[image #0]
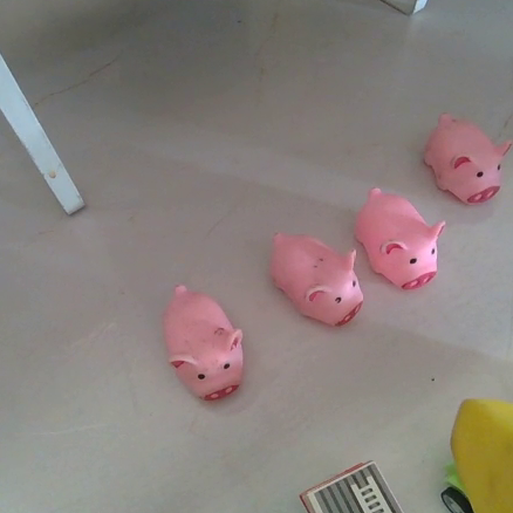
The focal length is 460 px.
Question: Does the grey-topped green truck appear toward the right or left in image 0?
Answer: Right

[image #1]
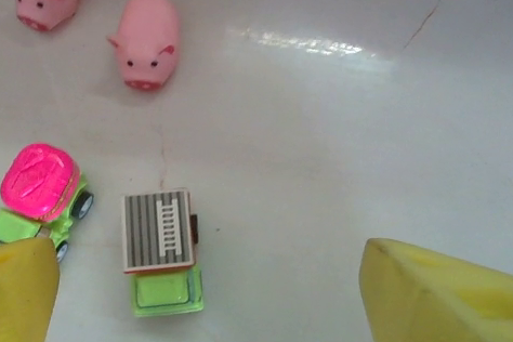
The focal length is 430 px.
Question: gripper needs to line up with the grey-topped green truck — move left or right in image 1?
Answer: Left

